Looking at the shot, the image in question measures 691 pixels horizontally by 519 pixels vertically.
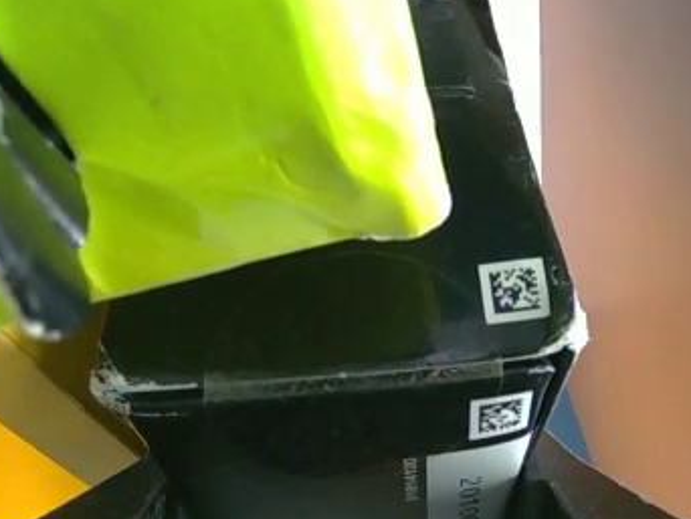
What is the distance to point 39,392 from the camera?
108 mm

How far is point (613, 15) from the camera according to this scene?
0.232m

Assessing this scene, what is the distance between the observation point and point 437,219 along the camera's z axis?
68 millimetres

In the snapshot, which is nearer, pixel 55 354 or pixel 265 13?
pixel 265 13

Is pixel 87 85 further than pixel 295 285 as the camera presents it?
No

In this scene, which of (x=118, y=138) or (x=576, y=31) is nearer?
(x=118, y=138)

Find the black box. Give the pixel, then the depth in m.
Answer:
(340, 493), 0.097 m

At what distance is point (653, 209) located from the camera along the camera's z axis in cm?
23.2

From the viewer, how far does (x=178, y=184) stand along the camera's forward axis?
6.1cm

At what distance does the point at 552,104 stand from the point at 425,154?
11.36 inches

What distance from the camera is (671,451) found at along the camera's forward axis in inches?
10.56

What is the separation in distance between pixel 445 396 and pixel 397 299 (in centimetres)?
1.1

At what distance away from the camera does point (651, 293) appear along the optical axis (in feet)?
0.828

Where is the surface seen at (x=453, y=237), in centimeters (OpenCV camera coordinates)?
(1.2, -0.2, 8.5)

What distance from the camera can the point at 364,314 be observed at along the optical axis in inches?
3.20

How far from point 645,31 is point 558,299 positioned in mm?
154

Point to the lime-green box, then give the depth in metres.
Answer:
[178, 53], 0.050 metres

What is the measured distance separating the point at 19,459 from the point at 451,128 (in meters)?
0.292

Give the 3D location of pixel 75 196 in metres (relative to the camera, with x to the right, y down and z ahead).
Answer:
(-0.019, -0.004, 0.056)
